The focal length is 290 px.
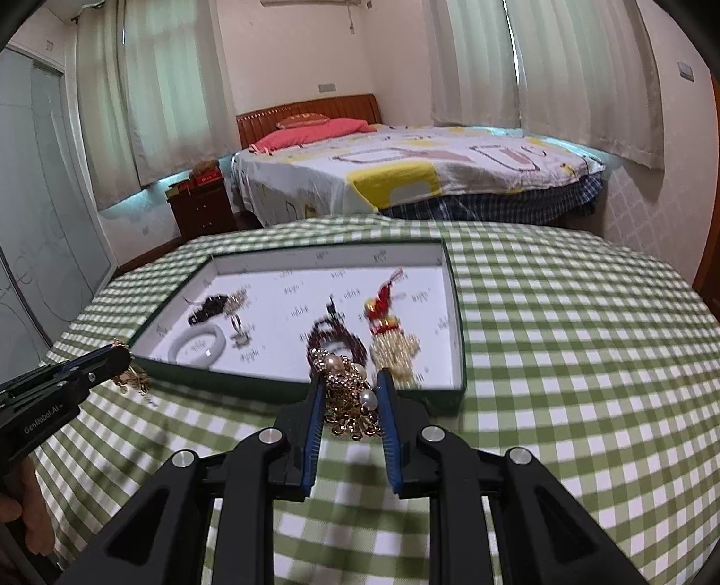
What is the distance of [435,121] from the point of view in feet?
6.332

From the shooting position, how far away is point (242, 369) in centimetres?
24.1

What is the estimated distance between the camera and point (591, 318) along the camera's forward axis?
23.2 centimetres

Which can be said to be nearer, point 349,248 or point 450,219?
point 349,248

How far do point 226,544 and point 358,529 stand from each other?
12.6cm

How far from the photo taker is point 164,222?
2.066m

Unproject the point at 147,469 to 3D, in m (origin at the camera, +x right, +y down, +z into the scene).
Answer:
(-0.171, 0.140, 0.152)

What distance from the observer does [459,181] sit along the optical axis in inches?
25.67

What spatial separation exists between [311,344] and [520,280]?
24.7 centimetres

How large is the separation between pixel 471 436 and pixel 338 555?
0.372 ft

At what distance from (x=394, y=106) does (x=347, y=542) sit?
115.55 inches

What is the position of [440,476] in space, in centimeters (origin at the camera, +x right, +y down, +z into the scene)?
(2.0, 4.5, 5.9)

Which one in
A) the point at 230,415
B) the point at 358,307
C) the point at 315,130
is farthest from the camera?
the point at 315,130

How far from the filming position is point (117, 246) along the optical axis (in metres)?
1.895

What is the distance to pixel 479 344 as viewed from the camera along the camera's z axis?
0.765ft

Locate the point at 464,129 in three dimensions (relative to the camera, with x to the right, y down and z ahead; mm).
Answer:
(698, -1093, 1622)

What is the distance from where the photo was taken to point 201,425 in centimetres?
19.1

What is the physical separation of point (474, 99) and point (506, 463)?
2077 millimetres

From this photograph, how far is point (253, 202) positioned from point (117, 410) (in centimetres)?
158.6

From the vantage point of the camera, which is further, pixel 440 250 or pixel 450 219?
pixel 450 219

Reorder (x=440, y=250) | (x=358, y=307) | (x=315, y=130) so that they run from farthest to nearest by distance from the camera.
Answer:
(x=315, y=130) → (x=440, y=250) → (x=358, y=307)

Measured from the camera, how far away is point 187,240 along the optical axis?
76.68 inches

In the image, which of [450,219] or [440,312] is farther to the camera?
[450,219]
